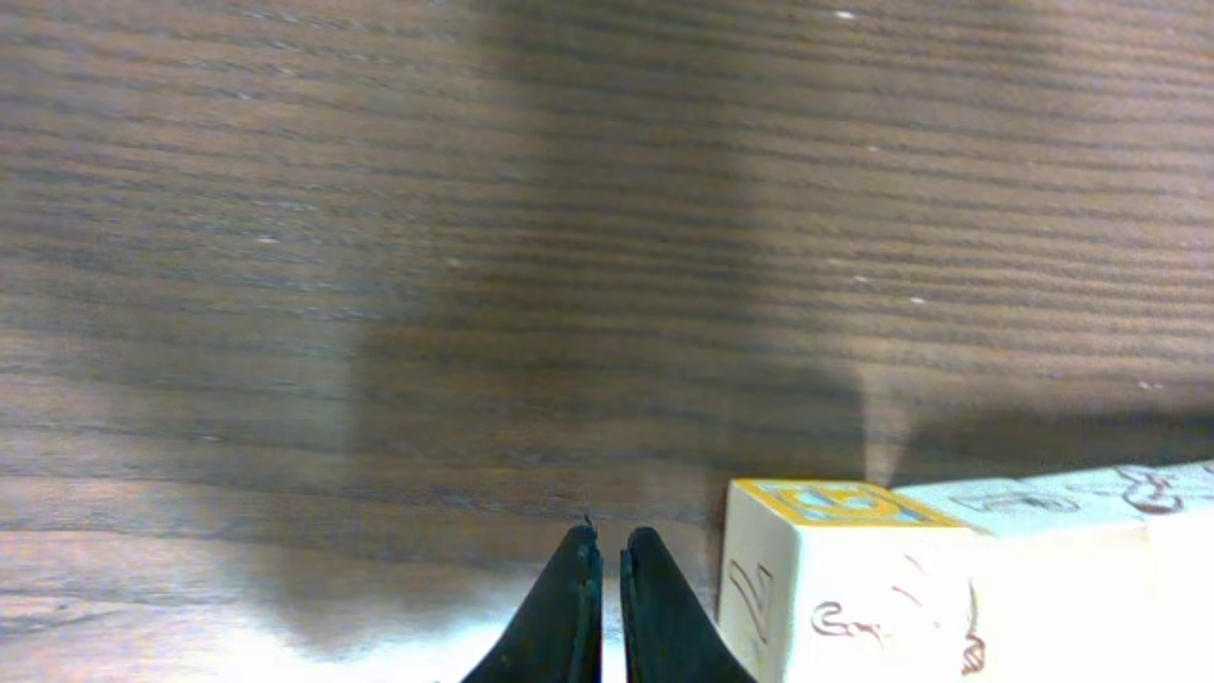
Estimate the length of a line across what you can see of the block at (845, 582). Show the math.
True size ≈ 4.0 cm
Endpoints: (724, 580), (968, 586)
Size in the image = √((968 − 724)² + (586 − 580)²) = 244 px
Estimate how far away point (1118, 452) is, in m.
0.135
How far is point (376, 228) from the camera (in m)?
0.106
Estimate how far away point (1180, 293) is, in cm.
13.7
